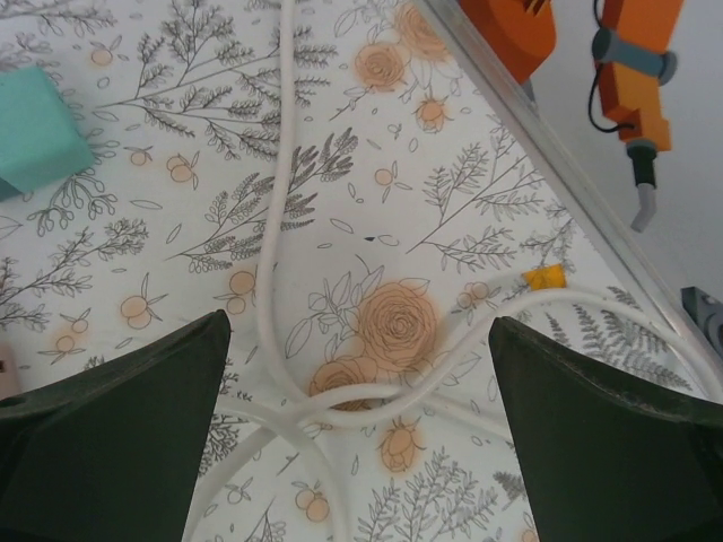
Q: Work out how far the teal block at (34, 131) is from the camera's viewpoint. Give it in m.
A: 0.18
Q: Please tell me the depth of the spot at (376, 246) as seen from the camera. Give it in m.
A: 0.22
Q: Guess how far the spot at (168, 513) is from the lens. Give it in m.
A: 0.11
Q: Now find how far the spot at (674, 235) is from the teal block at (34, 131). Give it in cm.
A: 35
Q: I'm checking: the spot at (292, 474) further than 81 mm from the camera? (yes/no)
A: Yes
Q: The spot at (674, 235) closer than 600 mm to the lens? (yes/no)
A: Yes
